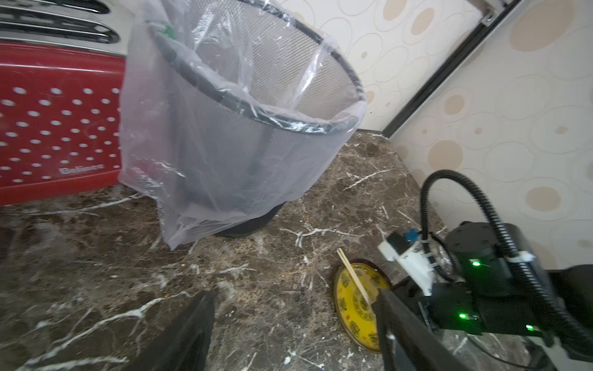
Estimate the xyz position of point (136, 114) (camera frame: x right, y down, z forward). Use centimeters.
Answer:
(-12.6, -5.3, 16.6)

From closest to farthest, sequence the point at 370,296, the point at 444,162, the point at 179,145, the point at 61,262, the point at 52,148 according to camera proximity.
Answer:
the point at 179,145
the point at 52,148
the point at 61,262
the point at 370,296
the point at 444,162

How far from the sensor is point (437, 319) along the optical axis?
27.9 cm

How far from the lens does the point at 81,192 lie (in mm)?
305

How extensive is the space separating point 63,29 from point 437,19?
2.445 feet

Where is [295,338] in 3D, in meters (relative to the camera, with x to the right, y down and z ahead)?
(0.002, 0.225, 0.327)

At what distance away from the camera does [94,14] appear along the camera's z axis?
0.249m

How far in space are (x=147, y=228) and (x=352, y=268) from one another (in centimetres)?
36.7

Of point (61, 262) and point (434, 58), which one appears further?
point (434, 58)

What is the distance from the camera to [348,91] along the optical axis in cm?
25.6

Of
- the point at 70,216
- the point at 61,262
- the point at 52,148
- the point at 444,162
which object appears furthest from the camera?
the point at 444,162

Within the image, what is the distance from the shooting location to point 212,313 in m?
0.097

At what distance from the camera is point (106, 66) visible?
225mm

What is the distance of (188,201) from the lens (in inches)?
8.81

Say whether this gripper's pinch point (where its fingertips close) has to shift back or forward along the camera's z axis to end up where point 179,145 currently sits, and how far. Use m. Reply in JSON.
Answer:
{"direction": "forward", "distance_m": 0.076}

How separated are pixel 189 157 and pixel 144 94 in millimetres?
53

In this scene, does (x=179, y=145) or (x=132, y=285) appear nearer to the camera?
(x=179, y=145)

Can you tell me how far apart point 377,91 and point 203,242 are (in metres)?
0.669

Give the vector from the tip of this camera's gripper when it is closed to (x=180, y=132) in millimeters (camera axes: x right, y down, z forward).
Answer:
(-89, -89, 68)

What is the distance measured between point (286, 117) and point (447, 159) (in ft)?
2.496

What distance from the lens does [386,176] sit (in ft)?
2.211

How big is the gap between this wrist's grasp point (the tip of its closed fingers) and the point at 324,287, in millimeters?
327

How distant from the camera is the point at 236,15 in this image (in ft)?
0.902

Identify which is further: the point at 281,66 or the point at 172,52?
the point at 281,66

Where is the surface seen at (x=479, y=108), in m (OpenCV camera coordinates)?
(0.561, -0.217, 0.626)

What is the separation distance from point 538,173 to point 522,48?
0.308 meters

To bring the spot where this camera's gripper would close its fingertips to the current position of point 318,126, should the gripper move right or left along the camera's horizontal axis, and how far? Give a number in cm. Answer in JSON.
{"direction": "right", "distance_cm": 2.0}
